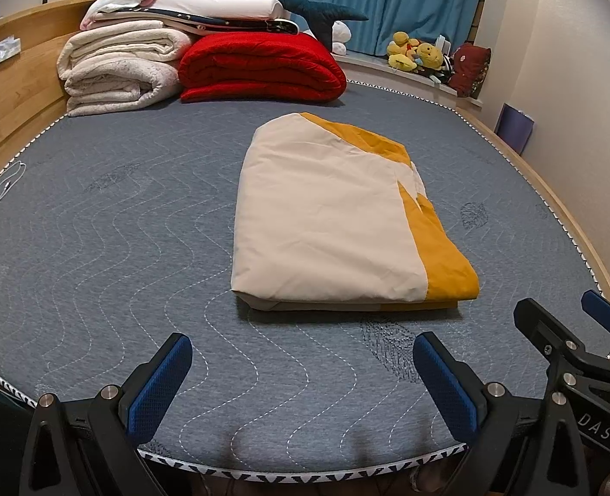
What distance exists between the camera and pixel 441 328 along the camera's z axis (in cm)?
30.7

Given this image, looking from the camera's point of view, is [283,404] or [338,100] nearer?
[283,404]

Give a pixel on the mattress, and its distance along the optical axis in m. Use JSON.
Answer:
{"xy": [110, 238], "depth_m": 0.333}

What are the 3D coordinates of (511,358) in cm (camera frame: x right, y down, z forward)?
(30.4, 15.9, 27.7)

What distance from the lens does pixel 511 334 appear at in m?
0.306

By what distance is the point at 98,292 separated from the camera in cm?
27.1

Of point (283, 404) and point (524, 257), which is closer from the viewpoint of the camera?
point (283, 404)

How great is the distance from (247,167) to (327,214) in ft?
0.480

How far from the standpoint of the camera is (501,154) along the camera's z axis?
91.9cm

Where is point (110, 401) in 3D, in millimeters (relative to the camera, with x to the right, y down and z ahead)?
(-64, 50, 58)

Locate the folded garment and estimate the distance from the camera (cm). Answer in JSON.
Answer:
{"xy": [330, 217], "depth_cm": 31.3}

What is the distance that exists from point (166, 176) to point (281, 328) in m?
0.374

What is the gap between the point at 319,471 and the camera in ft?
0.597

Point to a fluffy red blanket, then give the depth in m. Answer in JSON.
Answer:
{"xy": [261, 66], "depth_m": 0.702}

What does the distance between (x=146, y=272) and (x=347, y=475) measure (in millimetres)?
336

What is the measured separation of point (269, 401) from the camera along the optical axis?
226mm

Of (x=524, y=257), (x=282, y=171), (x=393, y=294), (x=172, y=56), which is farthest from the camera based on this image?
(x=172, y=56)

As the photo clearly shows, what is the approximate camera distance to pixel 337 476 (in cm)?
18.1

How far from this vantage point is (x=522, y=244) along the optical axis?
0.477 meters

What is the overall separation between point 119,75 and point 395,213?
99.0 centimetres
